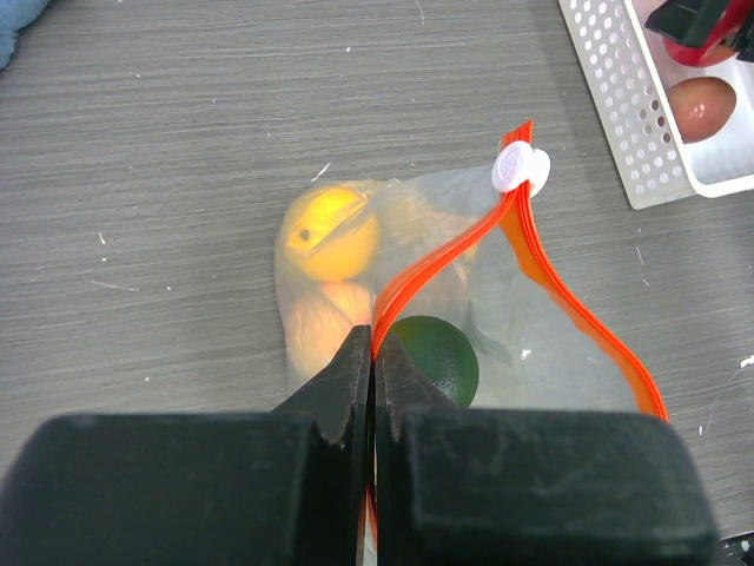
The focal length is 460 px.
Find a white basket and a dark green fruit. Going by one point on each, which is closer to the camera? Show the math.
White basket: at (627, 65), depth: about 41.3 cm
Dark green fruit: at (441, 350), depth: about 26.8 cm
Depths: 26.8 < 41.3
Closer: dark green fruit
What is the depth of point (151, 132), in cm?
38.8
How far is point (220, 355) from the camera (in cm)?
37.1
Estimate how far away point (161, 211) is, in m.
0.380
